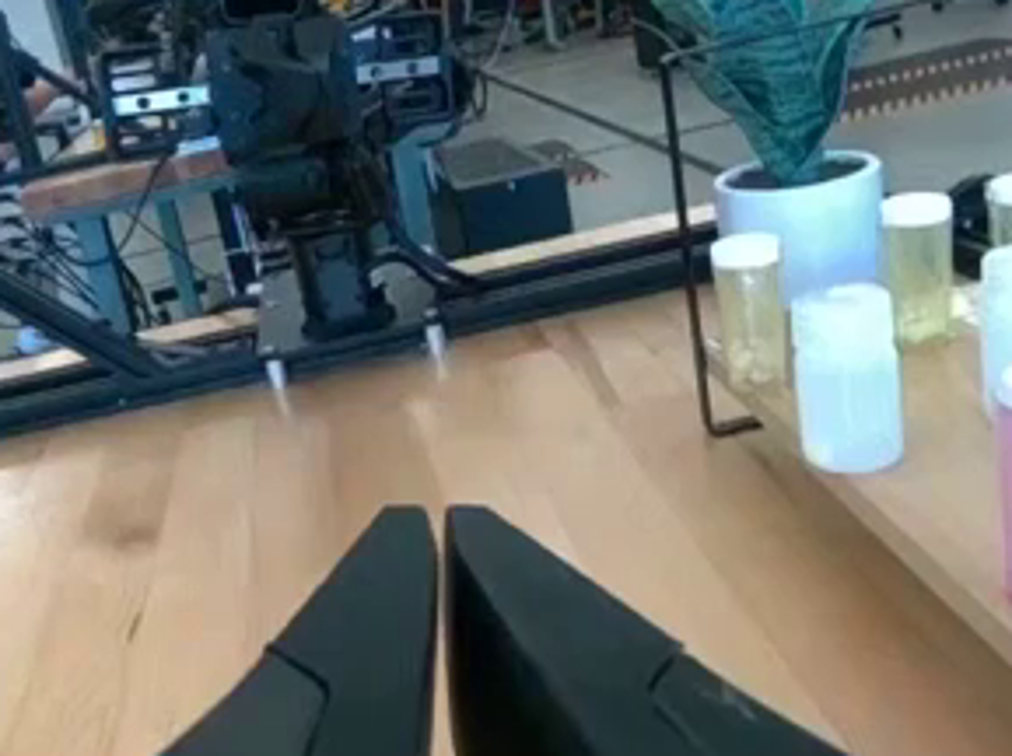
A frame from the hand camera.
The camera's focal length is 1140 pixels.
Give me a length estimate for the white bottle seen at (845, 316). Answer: 6.4 cm
